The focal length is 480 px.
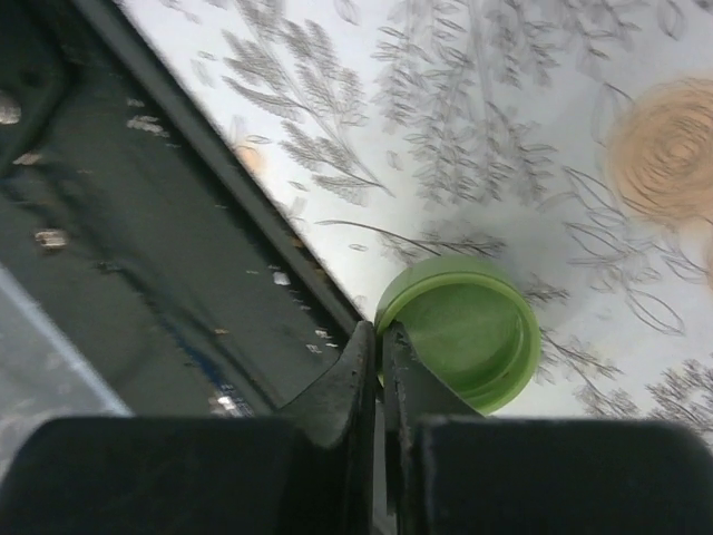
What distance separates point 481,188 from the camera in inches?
5.97

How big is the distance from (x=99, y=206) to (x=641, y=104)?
199 mm

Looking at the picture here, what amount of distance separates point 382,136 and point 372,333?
0.215ft

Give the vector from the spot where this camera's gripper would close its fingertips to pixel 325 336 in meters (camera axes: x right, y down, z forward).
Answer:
(-0.019, 0.007, 0.041)

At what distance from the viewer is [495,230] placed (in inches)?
6.09

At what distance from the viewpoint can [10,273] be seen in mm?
233

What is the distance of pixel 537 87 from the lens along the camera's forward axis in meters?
0.137

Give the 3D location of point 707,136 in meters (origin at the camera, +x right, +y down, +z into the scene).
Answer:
(0.097, -0.036, 0.126)

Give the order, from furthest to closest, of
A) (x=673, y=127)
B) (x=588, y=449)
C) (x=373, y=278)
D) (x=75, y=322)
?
1. (x=75, y=322)
2. (x=373, y=278)
3. (x=673, y=127)
4. (x=588, y=449)

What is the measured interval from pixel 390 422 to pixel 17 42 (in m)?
0.199

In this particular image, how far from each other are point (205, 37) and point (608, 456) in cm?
17.6

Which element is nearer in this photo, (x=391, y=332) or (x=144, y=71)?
(x=391, y=332)

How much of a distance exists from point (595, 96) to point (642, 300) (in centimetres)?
6.4

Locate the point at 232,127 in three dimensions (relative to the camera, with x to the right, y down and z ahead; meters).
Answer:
(-0.044, -0.050, 0.174)

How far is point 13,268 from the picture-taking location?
0.756 ft

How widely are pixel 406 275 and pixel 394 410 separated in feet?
0.223

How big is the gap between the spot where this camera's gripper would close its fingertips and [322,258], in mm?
43

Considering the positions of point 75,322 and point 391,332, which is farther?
point 75,322

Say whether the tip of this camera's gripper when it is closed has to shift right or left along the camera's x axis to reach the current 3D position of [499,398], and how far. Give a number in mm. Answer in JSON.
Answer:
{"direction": "right", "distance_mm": 37}

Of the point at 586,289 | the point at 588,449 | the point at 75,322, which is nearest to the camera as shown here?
the point at 588,449

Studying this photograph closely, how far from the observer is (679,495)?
0.096 feet

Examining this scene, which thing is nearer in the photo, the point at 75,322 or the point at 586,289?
the point at 586,289

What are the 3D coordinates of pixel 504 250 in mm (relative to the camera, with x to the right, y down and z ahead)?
(49, -6, 156)

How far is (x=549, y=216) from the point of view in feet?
0.484

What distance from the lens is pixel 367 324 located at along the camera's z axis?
13.9 centimetres

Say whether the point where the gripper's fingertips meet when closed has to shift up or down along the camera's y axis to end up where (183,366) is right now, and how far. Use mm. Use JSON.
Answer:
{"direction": "down", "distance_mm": 24}

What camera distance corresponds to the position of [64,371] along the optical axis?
24.6 cm
